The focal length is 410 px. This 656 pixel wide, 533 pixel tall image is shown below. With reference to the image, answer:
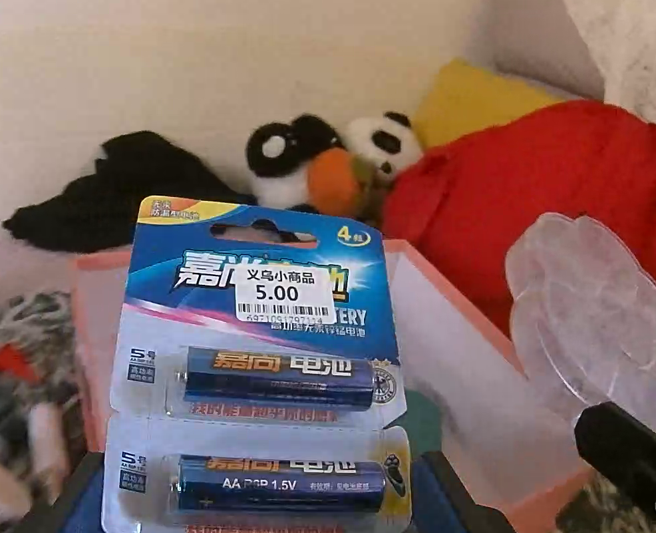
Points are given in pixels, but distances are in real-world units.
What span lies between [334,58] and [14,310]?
26.59 inches

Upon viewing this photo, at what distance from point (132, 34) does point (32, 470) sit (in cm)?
61.9

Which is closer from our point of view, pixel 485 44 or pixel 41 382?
pixel 41 382

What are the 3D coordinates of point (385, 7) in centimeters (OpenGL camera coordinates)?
(12.7, 50.3, -77.3)

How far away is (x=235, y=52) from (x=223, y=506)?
29.10 inches

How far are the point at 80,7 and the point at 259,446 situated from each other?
2.294 ft

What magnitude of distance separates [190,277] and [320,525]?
0.251ft

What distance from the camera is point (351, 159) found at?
2.339 feet

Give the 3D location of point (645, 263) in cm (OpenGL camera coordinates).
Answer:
(45.4, 1.9, -52.8)

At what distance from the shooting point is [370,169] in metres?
0.730

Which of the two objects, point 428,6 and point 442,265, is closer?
point 442,265

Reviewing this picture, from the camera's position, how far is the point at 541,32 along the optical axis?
761mm

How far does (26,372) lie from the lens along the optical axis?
33.9 cm

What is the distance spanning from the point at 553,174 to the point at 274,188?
0.437 meters

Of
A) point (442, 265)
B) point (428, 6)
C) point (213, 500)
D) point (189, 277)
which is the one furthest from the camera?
point (428, 6)

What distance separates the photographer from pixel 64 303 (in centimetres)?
43.4

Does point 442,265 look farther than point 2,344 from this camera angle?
Yes

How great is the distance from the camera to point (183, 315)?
118 millimetres

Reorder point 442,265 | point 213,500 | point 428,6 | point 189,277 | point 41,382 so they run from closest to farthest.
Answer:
point 213,500, point 189,277, point 41,382, point 442,265, point 428,6

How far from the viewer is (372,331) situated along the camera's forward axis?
0.134m

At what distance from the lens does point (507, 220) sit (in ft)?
1.901

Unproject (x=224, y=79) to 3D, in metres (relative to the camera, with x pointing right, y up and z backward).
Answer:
(-0.164, 0.320, -0.705)

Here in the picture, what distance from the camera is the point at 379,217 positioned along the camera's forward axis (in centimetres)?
71.7
